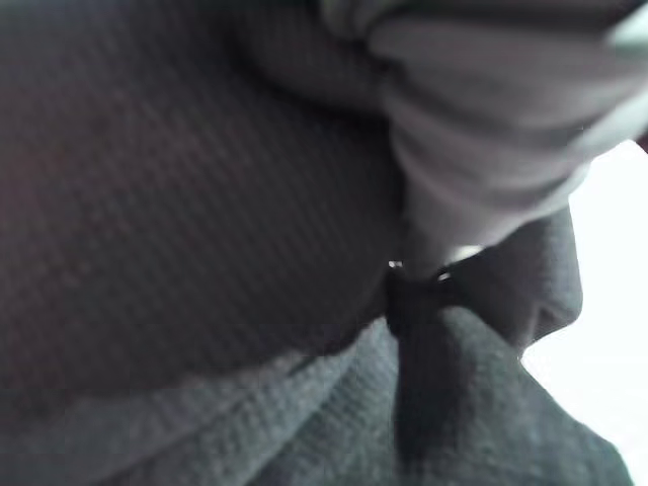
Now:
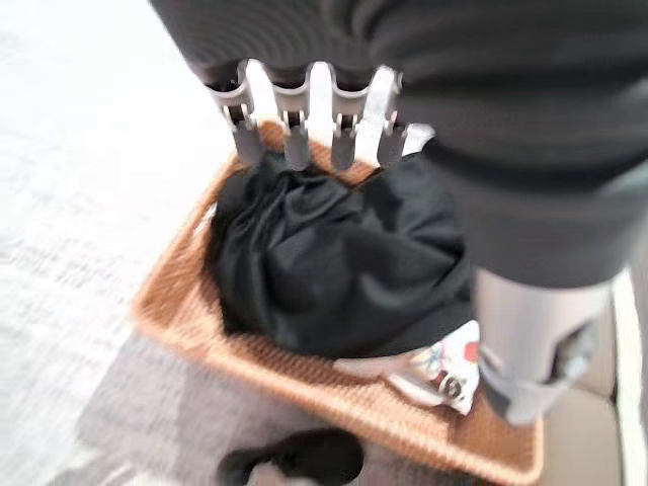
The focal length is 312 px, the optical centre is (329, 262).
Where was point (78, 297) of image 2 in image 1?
out of view
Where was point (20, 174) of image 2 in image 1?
out of view
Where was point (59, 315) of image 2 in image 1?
out of view
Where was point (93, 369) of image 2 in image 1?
out of view
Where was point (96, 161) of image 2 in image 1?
out of view
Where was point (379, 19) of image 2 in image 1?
on the gripper
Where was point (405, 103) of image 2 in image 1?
on the gripper
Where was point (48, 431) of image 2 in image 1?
out of view
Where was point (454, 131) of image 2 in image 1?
on the gripper
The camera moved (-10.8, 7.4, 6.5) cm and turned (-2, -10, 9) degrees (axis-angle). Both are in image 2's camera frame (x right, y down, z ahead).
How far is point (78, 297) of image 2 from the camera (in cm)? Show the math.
Match in image 1: out of view, so can't triangulate
Depth by eye ≈ 46.9 cm
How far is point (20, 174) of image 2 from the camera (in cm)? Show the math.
Match in image 1: out of view, so can't triangulate
Depth by eye ≈ 53.4 cm
